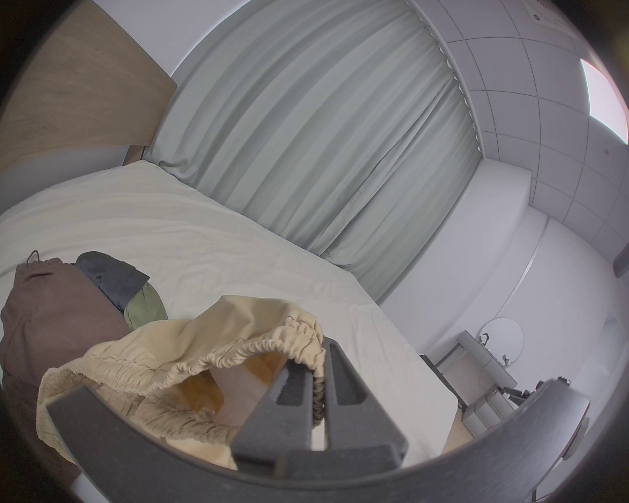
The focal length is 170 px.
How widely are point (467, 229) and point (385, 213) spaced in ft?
4.247

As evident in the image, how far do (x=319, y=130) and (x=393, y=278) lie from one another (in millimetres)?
1824

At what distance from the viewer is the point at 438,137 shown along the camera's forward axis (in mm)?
1256

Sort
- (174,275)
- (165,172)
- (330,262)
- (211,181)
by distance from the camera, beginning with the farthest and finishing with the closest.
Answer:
(330,262), (211,181), (165,172), (174,275)

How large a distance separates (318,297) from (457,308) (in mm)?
1932

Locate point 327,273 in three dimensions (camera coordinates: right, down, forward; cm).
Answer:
(9.4, 15.2, 121.4)

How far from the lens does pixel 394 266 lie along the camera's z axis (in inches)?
75.61

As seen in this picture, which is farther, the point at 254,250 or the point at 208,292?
the point at 254,250

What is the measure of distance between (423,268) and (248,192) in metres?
2.134

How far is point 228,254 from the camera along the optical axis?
59.1 cm

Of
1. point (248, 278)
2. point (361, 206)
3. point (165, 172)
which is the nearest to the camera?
point (248, 278)

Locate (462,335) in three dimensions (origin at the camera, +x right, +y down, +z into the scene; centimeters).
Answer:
(182.7, 102.9, 155.0)

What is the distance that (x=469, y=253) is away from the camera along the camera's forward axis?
1624mm

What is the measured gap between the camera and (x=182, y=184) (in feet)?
2.593

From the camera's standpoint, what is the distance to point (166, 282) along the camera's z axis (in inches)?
12.27

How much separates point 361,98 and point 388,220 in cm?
108.1

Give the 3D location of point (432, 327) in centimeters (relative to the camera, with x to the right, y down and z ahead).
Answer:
(145.1, 92.5, 172.1)

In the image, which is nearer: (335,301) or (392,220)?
(335,301)

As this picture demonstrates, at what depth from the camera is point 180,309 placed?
29.2cm

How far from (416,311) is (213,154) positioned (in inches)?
99.71

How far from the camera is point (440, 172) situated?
1.480 metres

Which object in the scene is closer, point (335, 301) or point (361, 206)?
point (335, 301)

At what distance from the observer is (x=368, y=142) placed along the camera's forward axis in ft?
3.714
